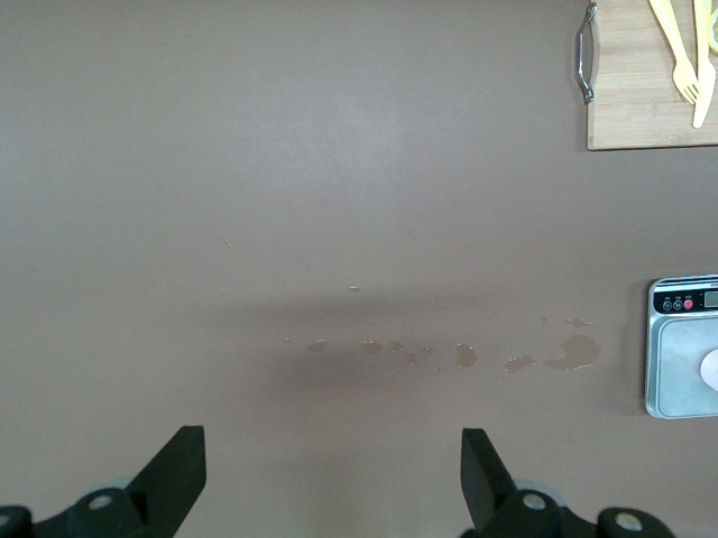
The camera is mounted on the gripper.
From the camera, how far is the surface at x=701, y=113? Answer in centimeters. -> 55.3 centimeters.
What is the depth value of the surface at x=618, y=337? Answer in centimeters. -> Depth: 61.6 centimeters.
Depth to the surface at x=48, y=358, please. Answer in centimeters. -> About 60.3 centimeters from the camera.
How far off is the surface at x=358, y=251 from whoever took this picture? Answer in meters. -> Maybe 0.588 meters.
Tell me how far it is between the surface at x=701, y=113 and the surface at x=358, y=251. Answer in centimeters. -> 47.6 centimeters
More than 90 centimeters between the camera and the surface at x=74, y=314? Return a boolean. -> false
